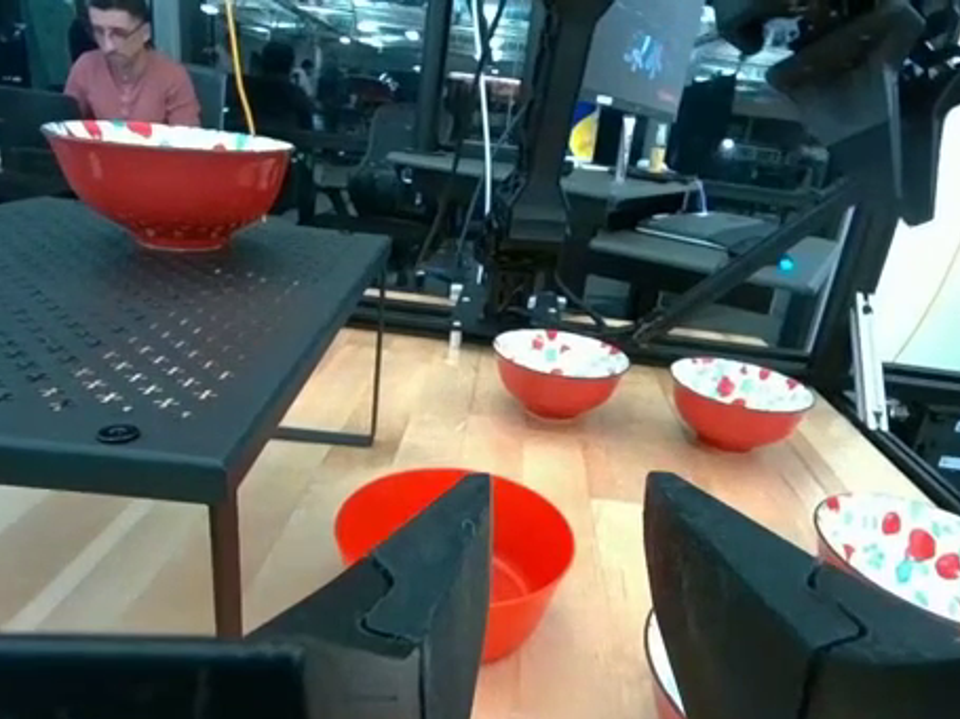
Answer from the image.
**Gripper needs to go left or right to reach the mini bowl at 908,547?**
Right, no doubt.

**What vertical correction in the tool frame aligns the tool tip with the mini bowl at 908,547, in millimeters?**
Shift 151 mm down.

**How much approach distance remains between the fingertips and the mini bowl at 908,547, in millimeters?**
Around 217 mm forward.

